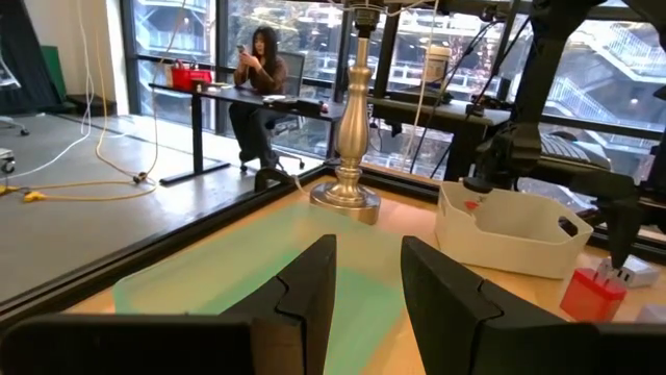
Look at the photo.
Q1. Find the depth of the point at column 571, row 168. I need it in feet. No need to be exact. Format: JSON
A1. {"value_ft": 3}

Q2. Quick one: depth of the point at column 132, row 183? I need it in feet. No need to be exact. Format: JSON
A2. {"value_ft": 9}

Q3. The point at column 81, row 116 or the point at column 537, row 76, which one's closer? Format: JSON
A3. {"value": "point at column 537, row 76"}

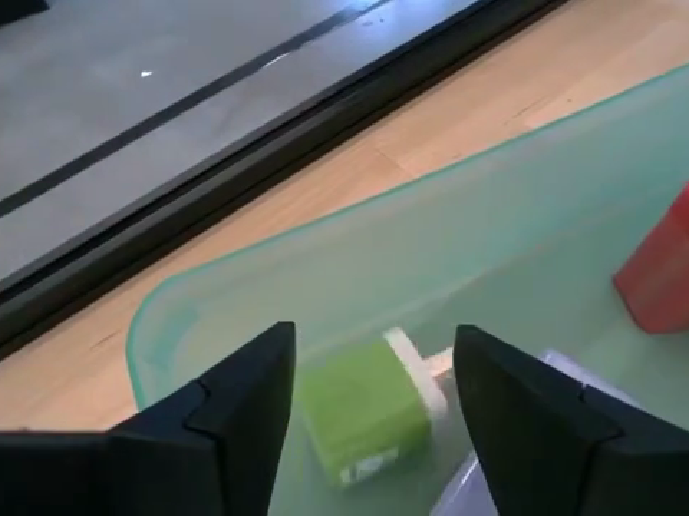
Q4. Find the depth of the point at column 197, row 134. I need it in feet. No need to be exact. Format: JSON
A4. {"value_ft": 5}

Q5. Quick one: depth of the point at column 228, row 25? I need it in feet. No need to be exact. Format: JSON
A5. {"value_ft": 6}

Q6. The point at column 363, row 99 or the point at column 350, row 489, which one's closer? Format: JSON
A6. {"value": "point at column 350, row 489"}

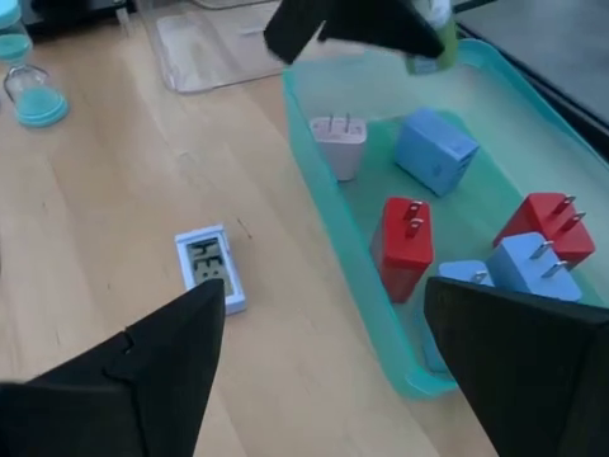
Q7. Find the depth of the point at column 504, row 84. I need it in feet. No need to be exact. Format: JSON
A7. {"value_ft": 1}

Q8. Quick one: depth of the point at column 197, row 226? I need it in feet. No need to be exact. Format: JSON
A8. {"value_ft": 1}

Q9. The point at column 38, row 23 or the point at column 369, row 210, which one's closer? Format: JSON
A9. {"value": "point at column 369, row 210"}

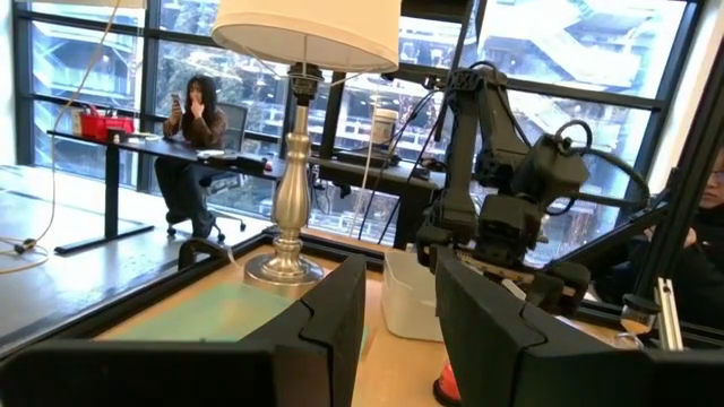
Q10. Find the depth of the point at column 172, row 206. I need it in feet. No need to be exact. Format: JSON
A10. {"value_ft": 10}

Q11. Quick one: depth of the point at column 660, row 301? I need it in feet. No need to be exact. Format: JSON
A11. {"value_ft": 2}

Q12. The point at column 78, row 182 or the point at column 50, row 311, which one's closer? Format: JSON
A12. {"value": "point at column 50, row 311"}

